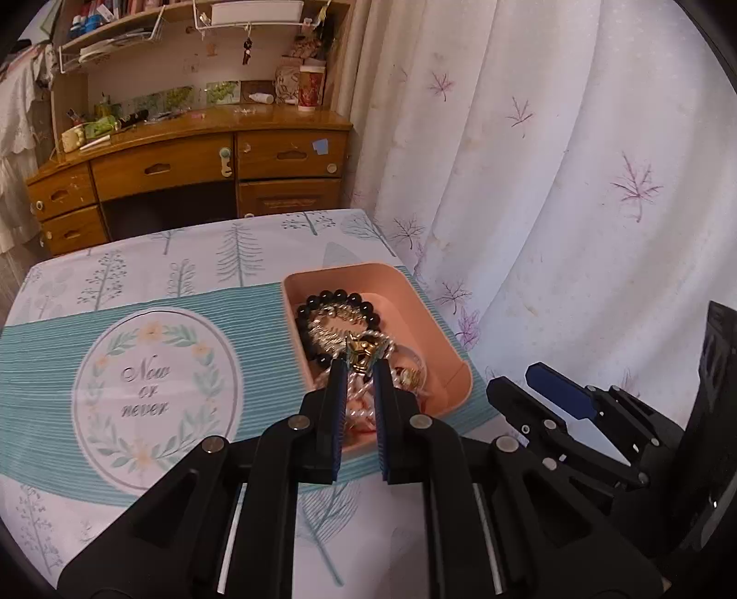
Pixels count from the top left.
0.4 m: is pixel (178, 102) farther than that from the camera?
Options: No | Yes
Yes
